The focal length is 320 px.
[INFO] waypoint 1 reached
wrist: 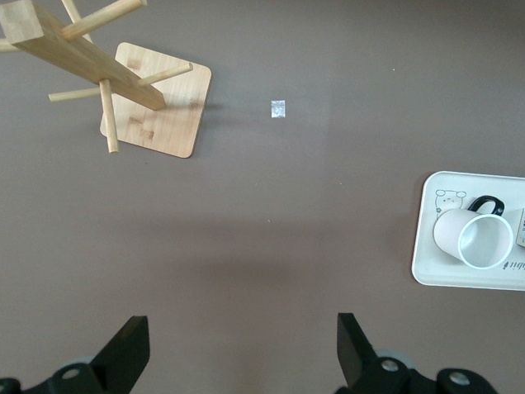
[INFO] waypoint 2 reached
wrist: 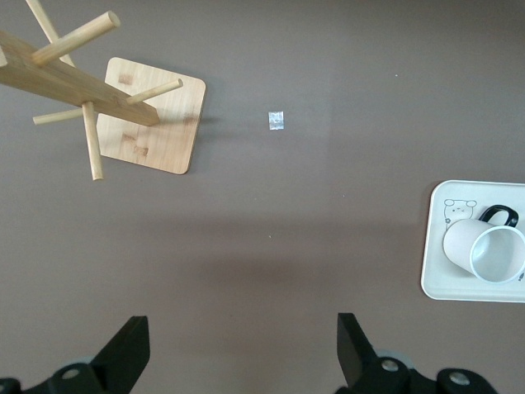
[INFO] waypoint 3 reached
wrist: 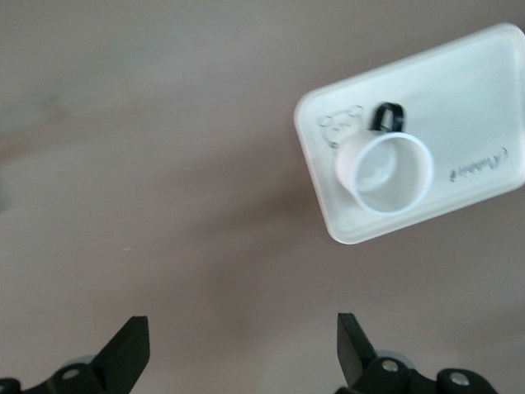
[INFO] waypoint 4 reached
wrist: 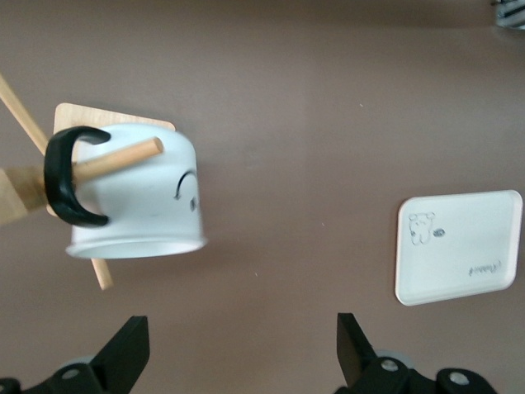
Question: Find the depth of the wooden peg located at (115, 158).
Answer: 6.9 inches

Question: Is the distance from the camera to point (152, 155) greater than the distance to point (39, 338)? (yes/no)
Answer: no

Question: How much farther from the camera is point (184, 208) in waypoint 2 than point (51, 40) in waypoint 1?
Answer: 12.8 inches

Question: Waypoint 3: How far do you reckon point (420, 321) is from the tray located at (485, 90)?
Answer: 14.3 inches

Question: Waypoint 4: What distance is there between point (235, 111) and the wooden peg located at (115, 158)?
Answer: 14.1 inches

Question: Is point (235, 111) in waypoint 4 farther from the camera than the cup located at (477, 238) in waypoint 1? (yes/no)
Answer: no

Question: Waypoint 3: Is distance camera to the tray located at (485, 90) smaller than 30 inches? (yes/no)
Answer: yes

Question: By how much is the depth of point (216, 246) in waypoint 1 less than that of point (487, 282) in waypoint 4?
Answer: 4.0 inches

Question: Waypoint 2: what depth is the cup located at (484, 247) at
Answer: 22.7 inches

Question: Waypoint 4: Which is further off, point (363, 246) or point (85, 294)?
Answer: point (363, 246)

